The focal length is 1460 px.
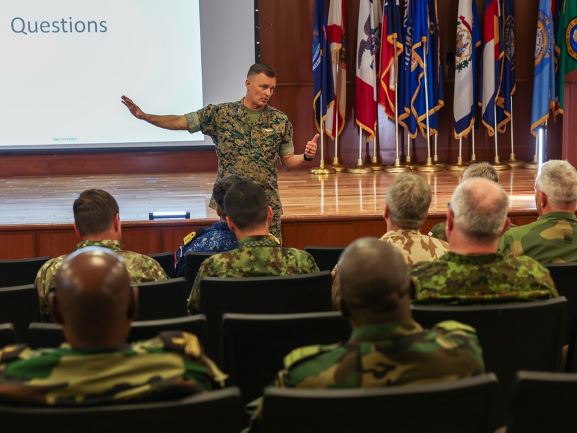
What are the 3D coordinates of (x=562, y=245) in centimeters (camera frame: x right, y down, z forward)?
(114, 12, 610)

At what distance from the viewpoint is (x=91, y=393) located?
2.97 metres

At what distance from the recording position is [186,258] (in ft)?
21.4

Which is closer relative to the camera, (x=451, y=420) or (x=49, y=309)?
(x=451, y=420)

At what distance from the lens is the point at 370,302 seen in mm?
3202

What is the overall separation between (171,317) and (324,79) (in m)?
10.6

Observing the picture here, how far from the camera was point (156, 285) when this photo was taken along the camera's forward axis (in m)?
5.12

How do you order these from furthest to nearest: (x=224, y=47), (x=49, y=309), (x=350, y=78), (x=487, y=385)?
(x=350, y=78)
(x=224, y=47)
(x=49, y=309)
(x=487, y=385)

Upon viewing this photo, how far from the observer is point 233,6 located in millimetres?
13830

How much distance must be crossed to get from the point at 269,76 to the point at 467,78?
719cm

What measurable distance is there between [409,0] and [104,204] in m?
10.4

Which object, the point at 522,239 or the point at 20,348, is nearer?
the point at 20,348

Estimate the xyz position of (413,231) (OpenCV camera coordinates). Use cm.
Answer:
(49, 6, 570)

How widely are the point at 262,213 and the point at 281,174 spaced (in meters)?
9.80

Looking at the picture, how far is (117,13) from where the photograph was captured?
45.4 ft

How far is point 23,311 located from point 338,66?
11.2m

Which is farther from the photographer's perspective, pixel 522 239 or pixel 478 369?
pixel 522 239

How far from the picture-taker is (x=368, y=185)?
44.2 ft

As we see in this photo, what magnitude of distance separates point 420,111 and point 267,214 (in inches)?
406

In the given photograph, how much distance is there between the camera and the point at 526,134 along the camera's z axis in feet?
54.9

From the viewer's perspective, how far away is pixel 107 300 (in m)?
3.05

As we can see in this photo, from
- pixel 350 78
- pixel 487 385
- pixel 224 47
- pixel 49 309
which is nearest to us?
pixel 487 385

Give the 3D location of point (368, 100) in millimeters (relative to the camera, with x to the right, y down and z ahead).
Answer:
(875, -1263, 15913)
